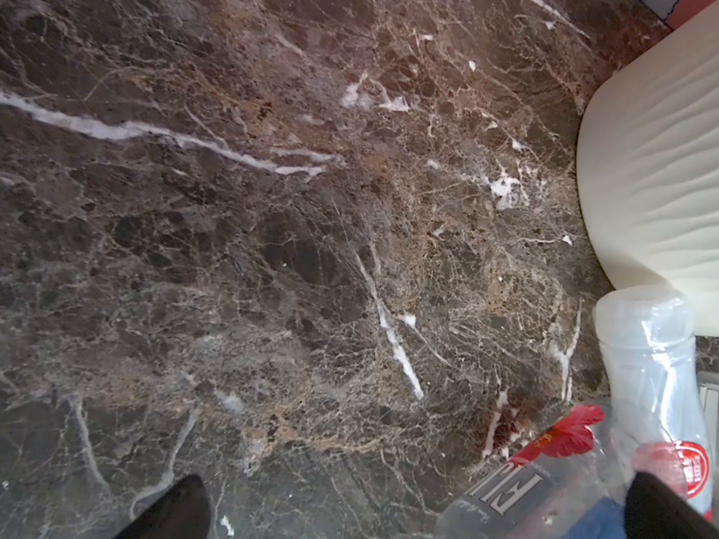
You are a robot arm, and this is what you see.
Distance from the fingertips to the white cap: 8.4 inches.
